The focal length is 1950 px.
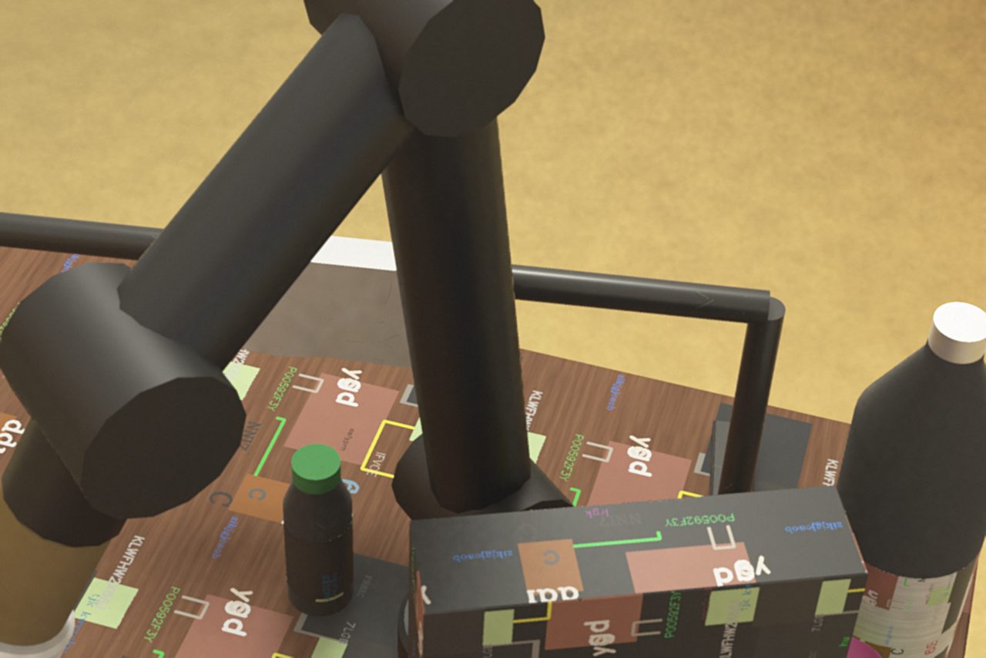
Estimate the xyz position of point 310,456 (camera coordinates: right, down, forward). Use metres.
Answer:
(-0.111, 0.078, 1.188)

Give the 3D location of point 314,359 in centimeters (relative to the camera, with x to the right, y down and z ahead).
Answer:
(-13.0, 2.2, 142.6)

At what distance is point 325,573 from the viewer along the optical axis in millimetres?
1225

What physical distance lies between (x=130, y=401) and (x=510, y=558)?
0.209m

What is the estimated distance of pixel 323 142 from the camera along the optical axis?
83.4 cm

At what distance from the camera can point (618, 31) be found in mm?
3064

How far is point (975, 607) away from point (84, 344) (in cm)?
163.8

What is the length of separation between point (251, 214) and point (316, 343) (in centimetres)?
41.6

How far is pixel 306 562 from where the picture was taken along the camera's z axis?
1218 mm

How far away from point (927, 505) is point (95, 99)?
2.053 m

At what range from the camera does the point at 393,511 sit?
1.321m

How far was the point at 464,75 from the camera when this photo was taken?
2.801 ft

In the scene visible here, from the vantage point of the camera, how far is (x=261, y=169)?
2.726ft

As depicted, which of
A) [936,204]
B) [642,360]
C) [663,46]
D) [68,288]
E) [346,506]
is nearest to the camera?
[68,288]

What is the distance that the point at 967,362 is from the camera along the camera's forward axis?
101.9 cm

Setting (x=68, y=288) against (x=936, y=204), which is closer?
(x=68, y=288)

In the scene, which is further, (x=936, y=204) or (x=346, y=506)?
(x=936, y=204)

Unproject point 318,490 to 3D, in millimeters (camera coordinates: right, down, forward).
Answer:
(-106, 98, 1181)

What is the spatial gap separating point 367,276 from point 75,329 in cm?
39.8

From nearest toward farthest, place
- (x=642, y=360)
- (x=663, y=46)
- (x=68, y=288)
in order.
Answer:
(x=68, y=288) < (x=642, y=360) < (x=663, y=46)

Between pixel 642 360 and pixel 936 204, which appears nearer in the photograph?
pixel 642 360

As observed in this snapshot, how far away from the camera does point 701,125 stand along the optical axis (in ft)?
9.494

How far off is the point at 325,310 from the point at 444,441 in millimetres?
192
